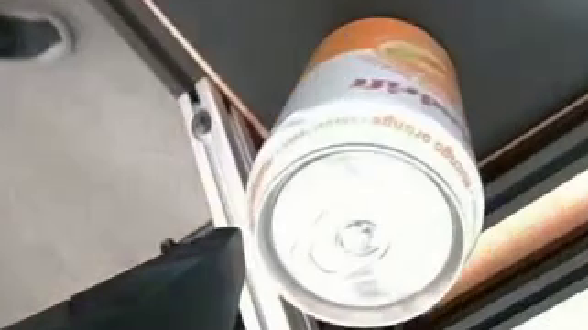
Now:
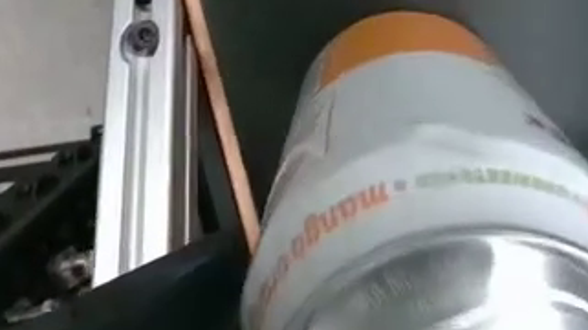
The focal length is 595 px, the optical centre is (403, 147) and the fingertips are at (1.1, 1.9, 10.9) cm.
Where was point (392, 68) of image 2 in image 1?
[309, 76]
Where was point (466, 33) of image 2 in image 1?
[387, 22]
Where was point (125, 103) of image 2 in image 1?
[208, 167]
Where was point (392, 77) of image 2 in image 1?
[302, 87]
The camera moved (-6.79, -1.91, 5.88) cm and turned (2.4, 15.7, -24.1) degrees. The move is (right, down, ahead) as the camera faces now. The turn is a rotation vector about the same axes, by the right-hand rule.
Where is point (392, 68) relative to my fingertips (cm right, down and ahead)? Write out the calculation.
In image 1: (309, 76)
Lens distortion: small
Corrected for the turn = (309, 76) rotated by (-2.4, -15.7, 24.1) degrees = (172, 26)
Parallax in x = 172 - 392 = -220 px
Pixels from centre = 172 - 403 = -231 px
Depth = (focal length * move right - pixels from centre * move ahead) / parallax = (595 * (-6.79) - (-231) * 5.88) / (-220) = (-4040.05 - (-1358.28)) / (-220) = -2681.77 / (-220) = 12.2 cm
Right of the camera = (x - centre x) * depth / focal length = (392 - 403) * 12.2 / 595 = -0.2 cm
Down from the camera = (y - centre y) * depth / focal length = (68 - 147) * 12.2 / 595 = -1.6 cm
Offset = (right, down, depth) - fingertips = (-0.2, -1.6, 12.2) - (1.1, 1.9, 10.9) = (-1.3, -3.5, 1.3) cm
Between the fingers? no
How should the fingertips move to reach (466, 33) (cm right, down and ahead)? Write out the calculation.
In image 1: (387, 22)
Lens distortion: small
Corrected for the turn = (387, 22) rotated by (-2.4, -15.7, 24.1) degrees = (274, 13)
Parallax in x = 274 - 466 = -192 px
Pixels from centre = 274 - 403 = -129 px
Depth = (focal length * move right - pixels from centre * move ahead) / parallax = (595 * (-6.79) - (-129) * 5.88) / (-192) = (-4040.05 - (-758.52)) / (-192) = -3281.53 / (-192) = 17.1 cm
Right of the camera = (x - centre x) * depth / focal length = (466 - 403) * 17.1 / 595 = 1.8 cm
Down from the camera = (y - centre y) * depth / focal length = (33 - 147) * 17.1 / 595 = -3.3 cm
Offset = (right, down, depth) - fingertips = (1.8, -3.3, 17.1) - (1.1, 1.9, 10.9) = (0.7, -5.2, 6.2) cm
Between the fingers? no
